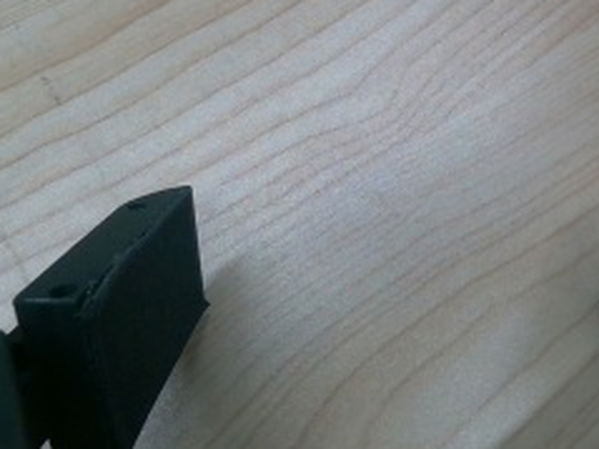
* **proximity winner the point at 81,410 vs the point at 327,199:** the point at 81,410
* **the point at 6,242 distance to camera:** 4.5 inches
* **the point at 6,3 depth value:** 5.6 inches
